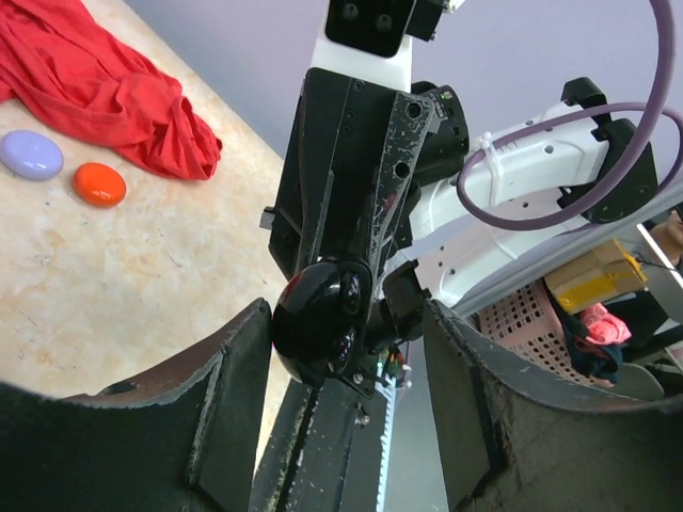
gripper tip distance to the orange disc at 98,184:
373 millimeters
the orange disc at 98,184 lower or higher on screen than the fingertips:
higher
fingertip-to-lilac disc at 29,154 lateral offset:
left: 292 millimeters
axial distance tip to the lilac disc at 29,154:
228 millimeters
